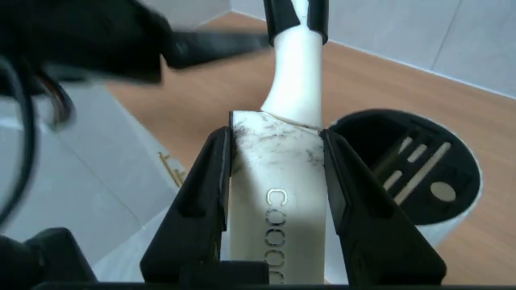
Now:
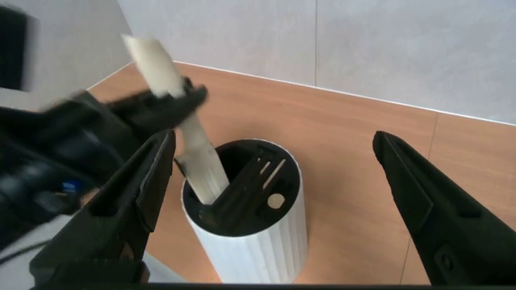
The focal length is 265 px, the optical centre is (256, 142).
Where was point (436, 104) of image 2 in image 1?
out of view
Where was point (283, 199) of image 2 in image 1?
[454, 193]
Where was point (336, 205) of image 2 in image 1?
hidden
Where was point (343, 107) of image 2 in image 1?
[466, 100]
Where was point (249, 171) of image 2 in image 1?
[403, 149]
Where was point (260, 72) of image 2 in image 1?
[364, 44]
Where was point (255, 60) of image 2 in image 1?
[363, 29]
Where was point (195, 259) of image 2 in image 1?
hidden
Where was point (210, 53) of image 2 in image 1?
hidden
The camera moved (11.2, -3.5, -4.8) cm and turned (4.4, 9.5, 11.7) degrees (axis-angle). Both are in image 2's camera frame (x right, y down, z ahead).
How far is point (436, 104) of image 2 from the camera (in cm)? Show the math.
Same point in image 1: out of view, so can't triangulate
Estimated depth ≈ 64.6 cm
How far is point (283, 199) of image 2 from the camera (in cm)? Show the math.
Same point in image 1: (454, 193)
Lens distortion: small
Without the rotation = (454, 193) rotated by (-4.4, -9.5, -11.7) degrees = (402, 174)
Disparity in x = 402 - 283 = 119 px
Pixels from centre = 402 - 256 = 146 px
Depth = (focal length * move right - pixels from centre * move ahead) / disparity = (265 * 11.2 - 146 * (-4.8)) / 119 = (2968 - (-700.8)) / 119 = 3668.8 / 119 = 30.8 cm
